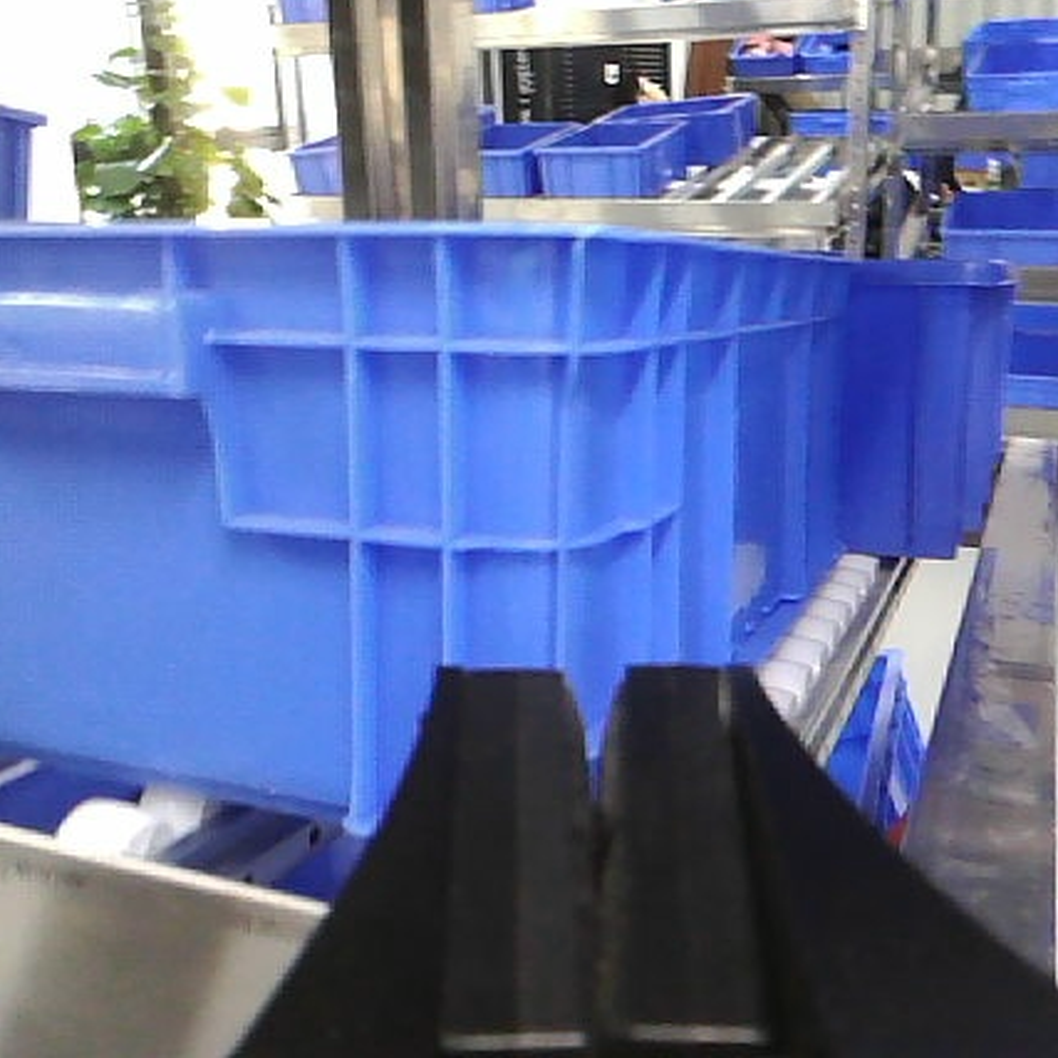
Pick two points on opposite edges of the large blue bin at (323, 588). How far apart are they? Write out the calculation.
Physical size ~ 16.4 cm
Opposite edges: (323, 226), (323, 811)
Size in the image = 811 - 226 = 585 px
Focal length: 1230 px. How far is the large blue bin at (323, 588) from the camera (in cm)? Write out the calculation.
Depth = focal length * physical size / size in the image = 1230 * 16.4 / 585 = 34.5 cm
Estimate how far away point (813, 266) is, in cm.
54.6
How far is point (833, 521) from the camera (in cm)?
66.7
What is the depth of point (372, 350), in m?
0.317
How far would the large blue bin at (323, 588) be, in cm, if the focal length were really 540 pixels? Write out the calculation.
Depth = focal length * physical size / size in the image = 540 * 16.4 / 585 = 15.1 cm
